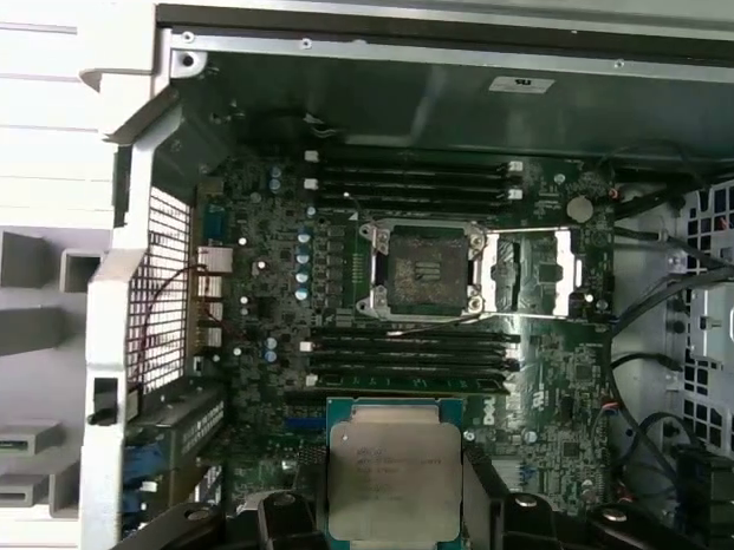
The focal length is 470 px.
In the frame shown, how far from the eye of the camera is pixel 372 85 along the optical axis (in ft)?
0.814

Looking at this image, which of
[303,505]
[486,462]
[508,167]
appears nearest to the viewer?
[303,505]

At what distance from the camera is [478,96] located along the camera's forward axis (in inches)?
10.15

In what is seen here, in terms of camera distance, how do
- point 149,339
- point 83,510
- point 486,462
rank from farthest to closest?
point 149,339 → point 83,510 → point 486,462

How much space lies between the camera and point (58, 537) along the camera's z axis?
347 millimetres

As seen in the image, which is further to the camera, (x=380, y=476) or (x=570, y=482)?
(x=570, y=482)

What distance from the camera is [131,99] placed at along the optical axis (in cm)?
19.8

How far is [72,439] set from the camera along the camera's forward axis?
34.6 cm

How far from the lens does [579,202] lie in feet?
1.150

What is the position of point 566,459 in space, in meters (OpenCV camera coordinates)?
(0.150, 0.139, 0.349)

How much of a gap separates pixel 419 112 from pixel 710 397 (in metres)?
0.291

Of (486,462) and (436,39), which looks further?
(436,39)

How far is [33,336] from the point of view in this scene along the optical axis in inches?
12.71

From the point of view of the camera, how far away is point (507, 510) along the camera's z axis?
105 mm

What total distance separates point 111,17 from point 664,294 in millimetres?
339

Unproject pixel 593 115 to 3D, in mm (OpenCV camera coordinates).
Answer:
(135, -95, 277)

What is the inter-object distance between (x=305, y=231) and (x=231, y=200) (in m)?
0.059

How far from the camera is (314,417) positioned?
33.8cm

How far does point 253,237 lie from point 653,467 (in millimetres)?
346

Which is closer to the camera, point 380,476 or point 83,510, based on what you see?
point 380,476

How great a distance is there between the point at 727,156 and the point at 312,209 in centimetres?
31.1

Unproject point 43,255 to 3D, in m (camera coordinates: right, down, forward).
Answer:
(-0.244, -0.015, 0.349)

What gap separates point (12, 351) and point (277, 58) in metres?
0.260
